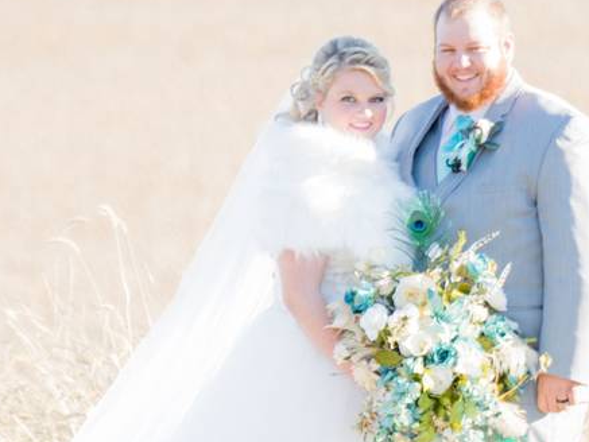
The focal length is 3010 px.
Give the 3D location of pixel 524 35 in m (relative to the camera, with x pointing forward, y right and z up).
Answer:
(46.64, 3.57, 2.87)

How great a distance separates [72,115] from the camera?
130ft

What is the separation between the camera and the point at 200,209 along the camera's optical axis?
2902cm

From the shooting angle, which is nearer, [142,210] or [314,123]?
[314,123]

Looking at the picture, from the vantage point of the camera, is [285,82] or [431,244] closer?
[431,244]

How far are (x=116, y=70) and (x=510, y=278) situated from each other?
1446 inches

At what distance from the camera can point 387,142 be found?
908 cm

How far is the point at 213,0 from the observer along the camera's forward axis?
57.4m

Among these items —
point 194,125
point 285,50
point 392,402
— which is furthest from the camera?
point 285,50

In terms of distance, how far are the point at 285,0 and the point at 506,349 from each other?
156ft

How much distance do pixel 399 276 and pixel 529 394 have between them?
60cm

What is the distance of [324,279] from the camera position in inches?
344

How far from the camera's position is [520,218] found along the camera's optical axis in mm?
8458

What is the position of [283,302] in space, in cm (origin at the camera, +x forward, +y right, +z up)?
(888, -3, -24)

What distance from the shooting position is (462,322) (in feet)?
26.1

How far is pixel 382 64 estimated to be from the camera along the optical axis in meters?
8.75

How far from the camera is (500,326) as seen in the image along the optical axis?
8194mm

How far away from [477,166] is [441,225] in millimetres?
230

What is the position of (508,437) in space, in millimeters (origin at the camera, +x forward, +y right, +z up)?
(8224, 586, -592)

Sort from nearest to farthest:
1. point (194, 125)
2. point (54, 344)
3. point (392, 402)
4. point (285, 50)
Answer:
point (392, 402)
point (54, 344)
point (194, 125)
point (285, 50)

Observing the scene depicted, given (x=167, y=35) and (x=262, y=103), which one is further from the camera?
(x=167, y=35)

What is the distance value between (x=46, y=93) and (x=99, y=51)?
5171 millimetres

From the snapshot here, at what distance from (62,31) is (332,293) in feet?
143
